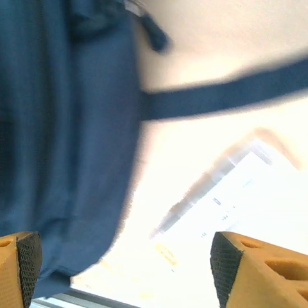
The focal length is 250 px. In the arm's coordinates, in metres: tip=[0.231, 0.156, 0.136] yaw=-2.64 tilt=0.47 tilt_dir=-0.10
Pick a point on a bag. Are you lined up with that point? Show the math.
Bag: at (17, 128)
Where the gripper would land: (185, 166)
Error right in the picture ≈ -0.080 m
Error up in the picture ≈ 0.037 m
Picture right, in the arm's axes = (cos(yaw), sin(yaw)) = (cos(-2.64), sin(-2.64)) = (-0.877, -0.481)
Picture up, in the arm's axes = (-sin(yaw), cos(yaw)) = (0.481, -0.877)
Move = error right * picture right + error up * picture up = -0.080 * (-0.877, -0.481) + 0.037 * (0.481, -0.877) = (0.088, 0.006) m
New position = tip + move = (0.231, 0.156) + (0.088, 0.006) = (0.319, 0.162) m
Distance to move = sqrt(0.088^2 + 0.006^2) = 0.088 m
Lined up (within 0.02 m)? 0.088 >= 0.02, so no
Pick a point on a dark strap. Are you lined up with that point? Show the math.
Dark strap: at (240, 90)
Where the gripper would land: (185, 166)
Error right in the picture ≈ 0.036 m
Error up in the picture ≈ 0.059 m
Picture right, in the arm's axes = (cos(yaw), sin(yaw)) = (cos(-2.64), sin(-2.64)) = (-0.877, -0.481)
Picture up, in the arm's axes = (-sin(yaw), cos(yaw)) = (0.481, -0.877)
Move = error right * picture right + error up * picture up = 0.036 * (-0.877, -0.481) + 0.059 * (0.481, -0.877) = (-0.003, -0.069) m
New position = tip + move = (0.231, 0.156) + (-0.003, -0.069) = (0.228, 0.087) m
Distance to move = sqrt((-0.003)^2 + (-0.069)^2) = 0.069 m
Lined up (within 0.02 m)? 0.069 >= 0.02, so no
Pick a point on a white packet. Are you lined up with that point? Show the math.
White packet: at (234, 205)
Where the gripper would land: (185, 166)
Error right in the picture ≈ 0.039 m
Error up in the picture ≈ -0.027 m
Picture right, in the arm's axes = (cos(yaw), sin(yaw)) = (cos(-2.64), sin(-2.64)) = (-0.877, -0.481)
Picture up, in the arm's axes = (-sin(yaw), cos(yaw)) = (0.481, -0.877)
Move = error right * picture right + error up * picture up = 0.039 * (-0.877, -0.481) + (-0.027) * (0.481, -0.877) = (-0.047, 0.005) m
New position = tip + move = (0.231, 0.156) + (-0.047, 0.005) = (0.184, 0.161) m
Distance to move = sqrt((-0.047)^2 + 0.005^2) = 0.047 m
Lined up (within 0.02 m)? 0.047 >= 0.02, so no
